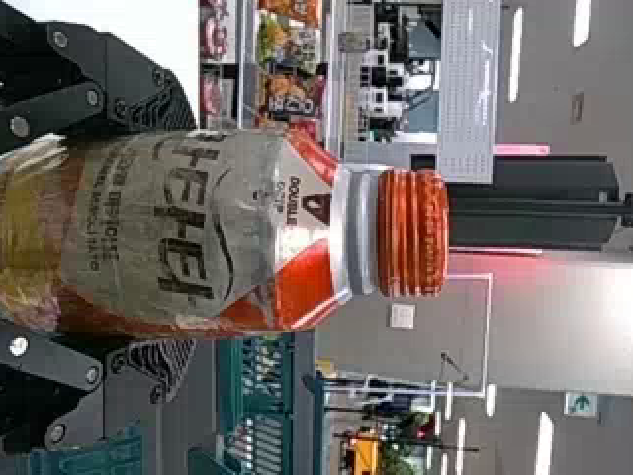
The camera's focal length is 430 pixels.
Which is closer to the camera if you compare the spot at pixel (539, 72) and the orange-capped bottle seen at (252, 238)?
The orange-capped bottle seen at (252, 238) is the nearer one.

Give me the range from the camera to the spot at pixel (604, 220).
1.38 meters.

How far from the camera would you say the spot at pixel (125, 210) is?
0.12 meters, roughly.

